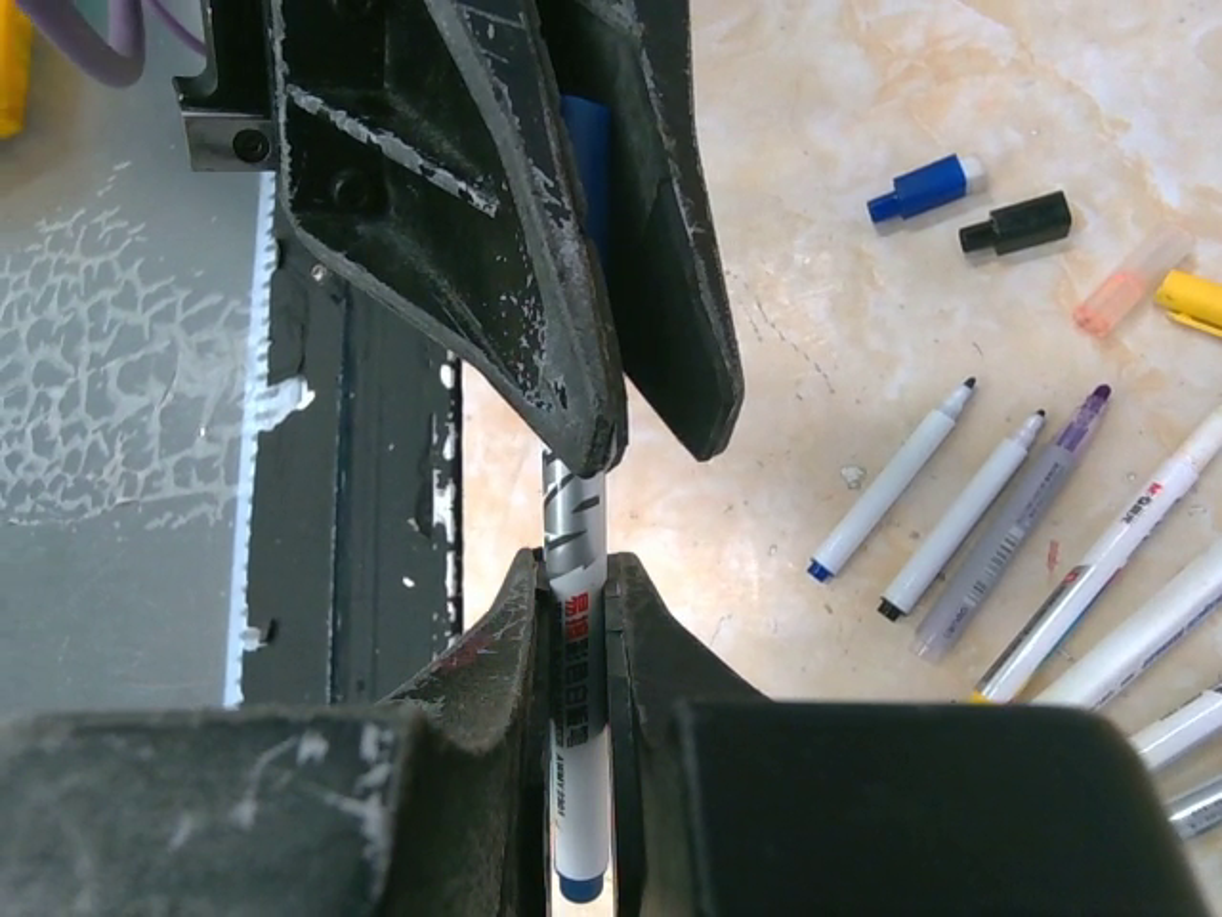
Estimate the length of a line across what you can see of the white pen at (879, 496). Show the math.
Actual size: about 8.7 cm
Endpoints: (814, 578), (974, 378)
Size in pixels = sqrt((974 - 814)^2 + (578 - 378)^2) = 256 px
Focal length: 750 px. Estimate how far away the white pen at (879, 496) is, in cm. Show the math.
Distance = focal length * actual size / size in pixels = 750 * 8.7 / 256 = 25.5 cm
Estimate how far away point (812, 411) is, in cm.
27.9
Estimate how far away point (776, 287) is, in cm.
29.5
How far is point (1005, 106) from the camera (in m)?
0.28
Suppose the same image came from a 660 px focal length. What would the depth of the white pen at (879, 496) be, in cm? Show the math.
Distance = focal length * actual size / size in pixels = 660 * 8.7 / 256 = 22.4 cm
